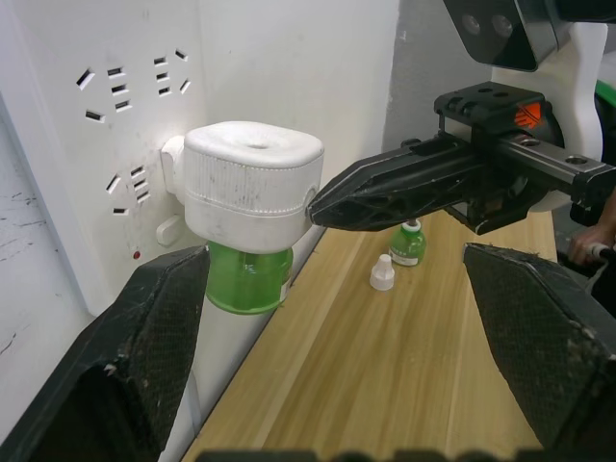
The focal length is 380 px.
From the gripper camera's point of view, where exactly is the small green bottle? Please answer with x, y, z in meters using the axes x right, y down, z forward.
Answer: (0.129, 0.019, 0.467)
